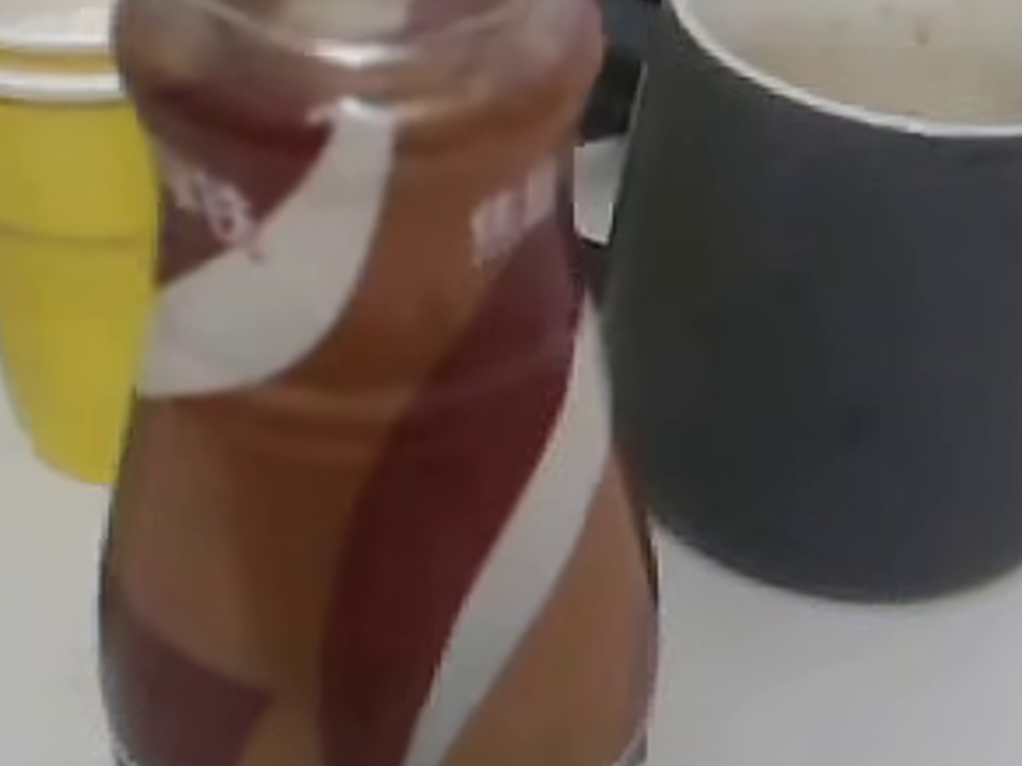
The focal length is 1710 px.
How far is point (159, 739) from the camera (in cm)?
15.5
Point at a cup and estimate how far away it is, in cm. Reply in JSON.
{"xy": [908, 180], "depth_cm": 22.4}
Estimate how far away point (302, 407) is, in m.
0.131
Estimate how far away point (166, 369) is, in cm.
13.8
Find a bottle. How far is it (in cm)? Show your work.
Pixel: (379, 571)
Edges: (117, 498), (631, 498)
Size in pixels = 631 - 117 = 514 px
Real size ≈ 4.5 cm
Depth = focal length × real size / size in pixels = 1710 × 4.5 / 514 = 15.0 cm
